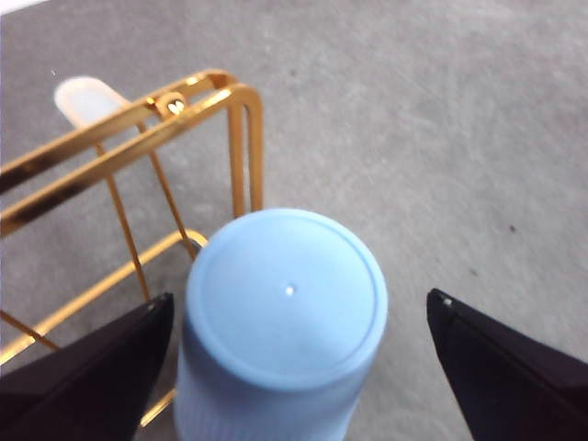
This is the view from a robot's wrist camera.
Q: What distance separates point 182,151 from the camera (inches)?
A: 14
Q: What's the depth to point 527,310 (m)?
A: 0.28
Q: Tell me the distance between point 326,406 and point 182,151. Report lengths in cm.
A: 28
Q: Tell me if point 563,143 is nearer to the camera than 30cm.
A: no
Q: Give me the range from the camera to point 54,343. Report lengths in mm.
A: 257
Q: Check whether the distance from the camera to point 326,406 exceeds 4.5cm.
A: yes
